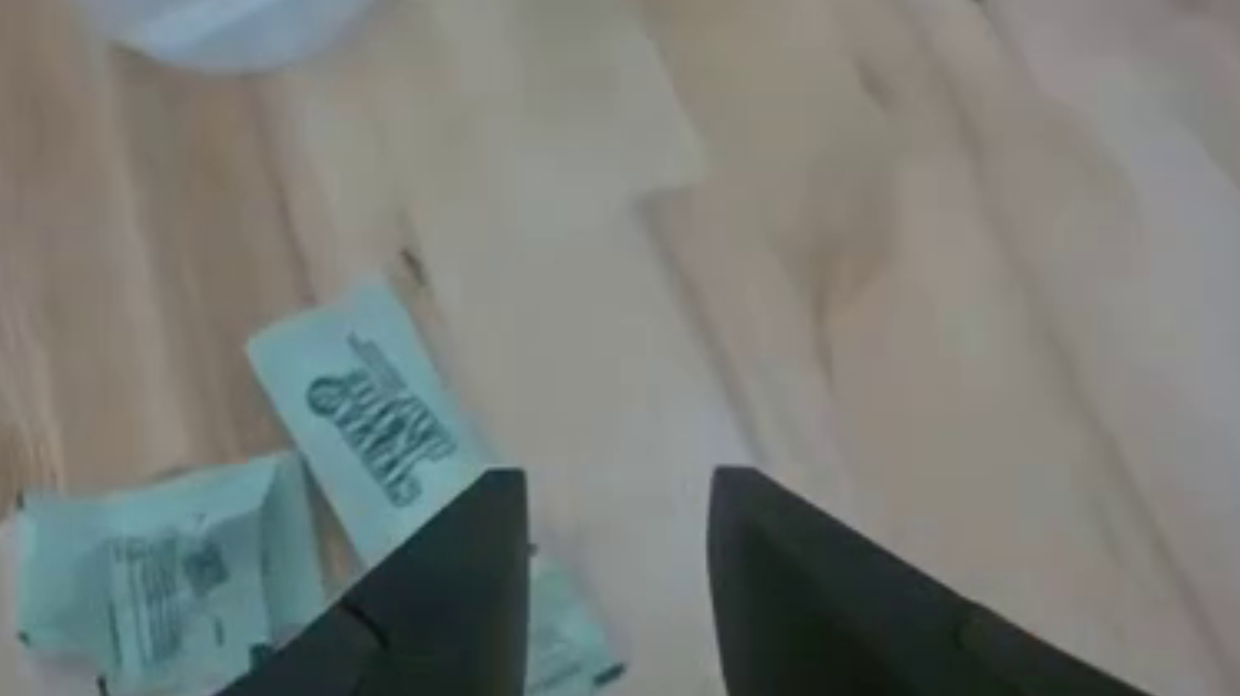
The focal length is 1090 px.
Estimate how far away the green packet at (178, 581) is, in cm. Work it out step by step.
Actual size: about 6.1 cm
Edges: (16, 608), (317, 559)
Size in pixels = sqrt((317 - 16)^2 + (608 - 559)^2) = 305 px
Depth = focal length * actual size / size in pixels = 1090 * 6.1 / 305 = 21.8 cm
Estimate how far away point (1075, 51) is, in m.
0.262
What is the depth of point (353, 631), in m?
0.071
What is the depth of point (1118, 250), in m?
0.242
